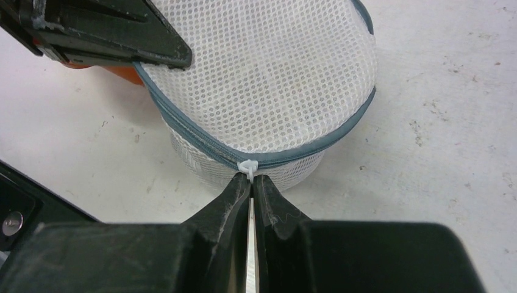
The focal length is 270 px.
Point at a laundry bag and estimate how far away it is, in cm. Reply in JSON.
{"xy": [270, 97], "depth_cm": 16.5}
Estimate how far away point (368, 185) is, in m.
0.268
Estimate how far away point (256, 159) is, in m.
0.144
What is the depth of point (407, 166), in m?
0.266
